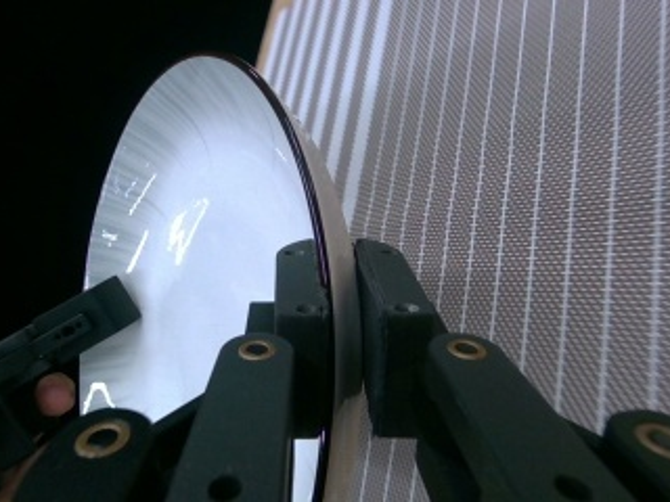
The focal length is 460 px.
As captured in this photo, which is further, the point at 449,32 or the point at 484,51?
the point at 449,32

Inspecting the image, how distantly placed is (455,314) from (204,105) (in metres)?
0.128

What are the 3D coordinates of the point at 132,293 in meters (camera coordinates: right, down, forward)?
(-0.096, 0.020, 0.207)

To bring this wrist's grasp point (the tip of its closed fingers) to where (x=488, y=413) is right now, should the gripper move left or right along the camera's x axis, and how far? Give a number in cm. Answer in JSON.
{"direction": "right", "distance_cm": 1.9}

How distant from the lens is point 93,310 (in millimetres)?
192

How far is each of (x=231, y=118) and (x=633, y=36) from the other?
14.4 cm

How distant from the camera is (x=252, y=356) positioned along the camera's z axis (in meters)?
0.068

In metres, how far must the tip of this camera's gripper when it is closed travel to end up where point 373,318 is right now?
0.033

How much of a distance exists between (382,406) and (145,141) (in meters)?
0.156

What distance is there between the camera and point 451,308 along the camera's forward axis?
0.629 ft

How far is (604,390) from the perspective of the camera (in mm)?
145

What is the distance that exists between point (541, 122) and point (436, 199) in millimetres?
52

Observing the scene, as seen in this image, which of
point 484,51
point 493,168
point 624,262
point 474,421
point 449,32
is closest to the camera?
point 474,421

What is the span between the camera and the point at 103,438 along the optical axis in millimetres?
54

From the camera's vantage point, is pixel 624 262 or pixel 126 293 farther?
pixel 126 293

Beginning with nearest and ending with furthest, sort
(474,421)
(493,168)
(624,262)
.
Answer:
(474,421) < (624,262) < (493,168)

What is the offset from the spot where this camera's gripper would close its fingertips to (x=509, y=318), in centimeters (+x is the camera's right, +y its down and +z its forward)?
(6.4, 1.7, 6.0)

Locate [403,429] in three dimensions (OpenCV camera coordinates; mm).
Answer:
(12, 31, 80)

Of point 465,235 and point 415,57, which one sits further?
point 415,57

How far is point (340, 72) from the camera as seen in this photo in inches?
11.88

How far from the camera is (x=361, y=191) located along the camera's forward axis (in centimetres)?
25.5

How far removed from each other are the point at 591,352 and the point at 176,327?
0.505 feet

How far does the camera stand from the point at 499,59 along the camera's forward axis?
20.8 cm

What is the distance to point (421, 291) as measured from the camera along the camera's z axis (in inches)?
3.31

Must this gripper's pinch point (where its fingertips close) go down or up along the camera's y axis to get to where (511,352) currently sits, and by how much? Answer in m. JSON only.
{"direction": "down", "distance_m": 0.028}

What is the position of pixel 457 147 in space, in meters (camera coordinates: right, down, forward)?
(0.055, -0.047, 0.212)

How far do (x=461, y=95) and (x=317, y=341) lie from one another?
0.179 m
